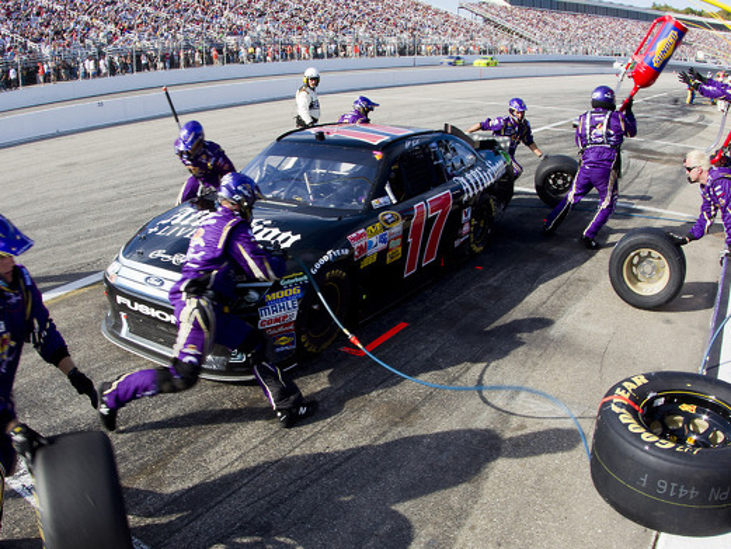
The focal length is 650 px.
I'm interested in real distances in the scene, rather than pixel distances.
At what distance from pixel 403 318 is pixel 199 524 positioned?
3.13 meters

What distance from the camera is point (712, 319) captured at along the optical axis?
21.3ft

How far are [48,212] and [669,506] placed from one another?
32.2ft

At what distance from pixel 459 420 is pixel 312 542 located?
157 cm

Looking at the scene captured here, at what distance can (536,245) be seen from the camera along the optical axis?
861 centimetres

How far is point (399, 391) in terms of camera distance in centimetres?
498

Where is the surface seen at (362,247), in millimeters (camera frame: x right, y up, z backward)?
(-30, 225, -5536)

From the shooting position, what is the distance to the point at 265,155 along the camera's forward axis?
21.7 ft

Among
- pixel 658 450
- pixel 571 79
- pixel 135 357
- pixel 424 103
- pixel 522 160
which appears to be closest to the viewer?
pixel 658 450

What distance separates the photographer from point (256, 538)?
3475mm

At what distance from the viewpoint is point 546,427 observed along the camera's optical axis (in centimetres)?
459

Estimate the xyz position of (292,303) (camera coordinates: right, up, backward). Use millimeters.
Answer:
(-554, -223, -4850)

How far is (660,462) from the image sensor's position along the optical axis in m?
3.34

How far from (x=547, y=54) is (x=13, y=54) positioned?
4670 centimetres

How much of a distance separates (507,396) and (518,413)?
230 mm

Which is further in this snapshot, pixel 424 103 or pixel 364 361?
pixel 424 103

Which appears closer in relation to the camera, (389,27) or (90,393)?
(90,393)

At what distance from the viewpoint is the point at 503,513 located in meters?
3.73

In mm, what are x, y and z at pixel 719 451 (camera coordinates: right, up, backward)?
(1774, -893, -3359)

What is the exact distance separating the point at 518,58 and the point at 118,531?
2309 inches

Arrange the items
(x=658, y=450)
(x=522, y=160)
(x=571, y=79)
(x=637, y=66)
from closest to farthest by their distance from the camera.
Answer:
(x=658, y=450), (x=637, y=66), (x=522, y=160), (x=571, y=79)

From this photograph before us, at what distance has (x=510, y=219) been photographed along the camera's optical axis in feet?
31.8

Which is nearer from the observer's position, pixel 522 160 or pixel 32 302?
pixel 32 302
